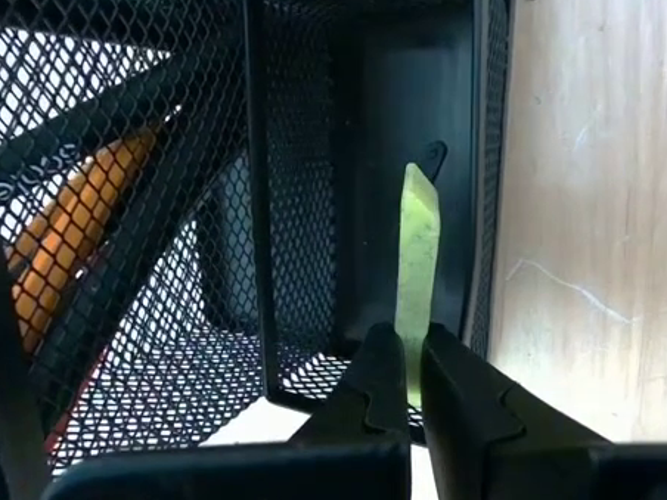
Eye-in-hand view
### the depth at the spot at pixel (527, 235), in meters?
The spot at pixel (527, 235) sits about 0.12 meters away.

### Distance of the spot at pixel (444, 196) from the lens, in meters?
About 0.13 meters from the camera.

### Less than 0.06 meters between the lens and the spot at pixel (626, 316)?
No.

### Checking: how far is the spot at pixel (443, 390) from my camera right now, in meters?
0.08 meters from the camera.

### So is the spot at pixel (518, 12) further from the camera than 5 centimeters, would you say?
Yes.

